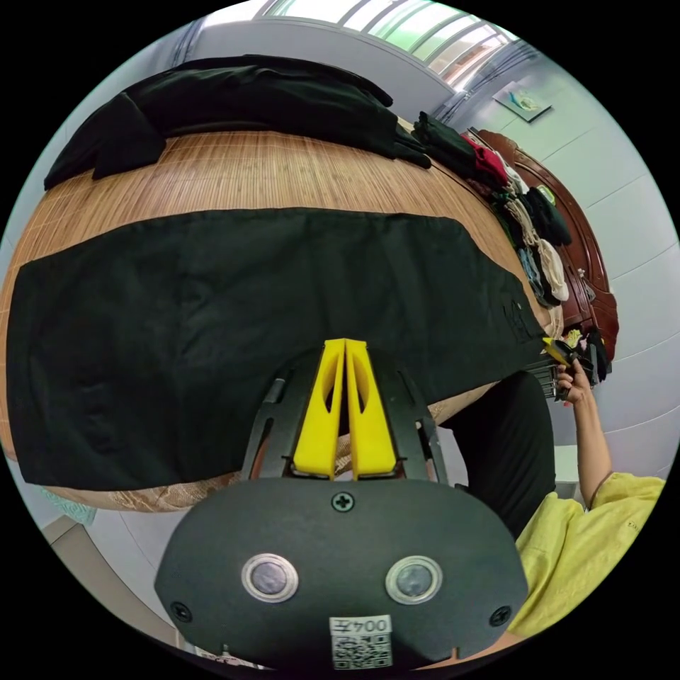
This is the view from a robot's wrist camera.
1. Of point (397, 340) and point (261, 288), which has the smaller depth?
point (261, 288)
2. How far is point (501, 295) beyond point (205, 368) as seen from the camera? Roughly is fine.
~23 cm
3. Point (320, 411) closer than 14 cm to the lens?
yes
4. Less than 70 cm between the lens and point (480, 253)?
yes
5. Can you tell how far point (247, 380) is from the camera? Roughly is fine.
~13 cm
6. how far point (397, 340) from point (320, 411)
Roughly is fine.
~14 cm
